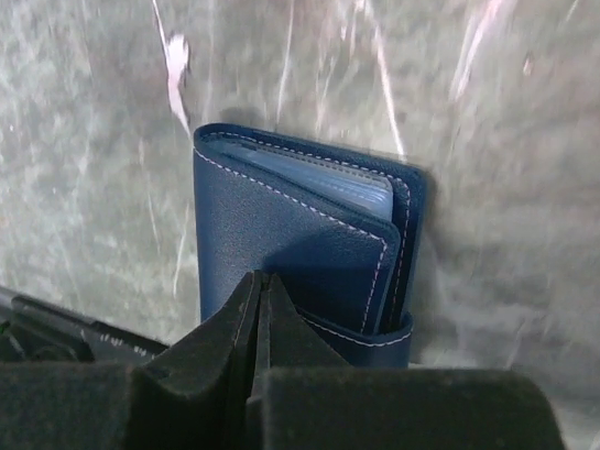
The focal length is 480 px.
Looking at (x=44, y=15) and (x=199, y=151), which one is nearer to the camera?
(x=199, y=151)

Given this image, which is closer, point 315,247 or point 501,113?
point 501,113

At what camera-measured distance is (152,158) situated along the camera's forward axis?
0.549ft

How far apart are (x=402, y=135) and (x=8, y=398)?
0.096 metres

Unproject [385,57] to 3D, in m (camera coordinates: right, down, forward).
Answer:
(0.019, -0.037, 0.106)

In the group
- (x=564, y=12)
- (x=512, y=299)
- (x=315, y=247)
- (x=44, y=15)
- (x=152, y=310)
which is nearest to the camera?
(x=564, y=12)

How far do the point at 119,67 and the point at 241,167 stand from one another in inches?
2.47

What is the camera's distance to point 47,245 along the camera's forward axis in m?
0.247

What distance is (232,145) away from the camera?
13.8cm

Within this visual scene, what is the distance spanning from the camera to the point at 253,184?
0.440ft

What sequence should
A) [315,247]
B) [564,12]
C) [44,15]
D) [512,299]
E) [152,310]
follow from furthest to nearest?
[152,310] → [44,15] → [315,247] → [512,299] → [564,12]

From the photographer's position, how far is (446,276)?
0.387ft

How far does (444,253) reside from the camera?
0.116 meters

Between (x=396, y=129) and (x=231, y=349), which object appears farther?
(x=396, y=129)

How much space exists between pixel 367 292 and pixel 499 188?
0.139 feet

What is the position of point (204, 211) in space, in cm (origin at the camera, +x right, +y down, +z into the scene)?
(-3.0, -0.4, 15.0)

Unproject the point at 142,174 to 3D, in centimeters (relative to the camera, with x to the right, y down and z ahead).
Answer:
(-5.8, -1.9, 17.4)

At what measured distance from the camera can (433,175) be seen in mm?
110

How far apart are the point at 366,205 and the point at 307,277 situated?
2.8cm

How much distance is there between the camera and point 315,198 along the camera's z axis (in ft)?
0.416

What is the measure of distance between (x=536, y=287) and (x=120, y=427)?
9.8 centimetres

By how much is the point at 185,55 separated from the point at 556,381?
0.426 feet

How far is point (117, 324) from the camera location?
23.3cm
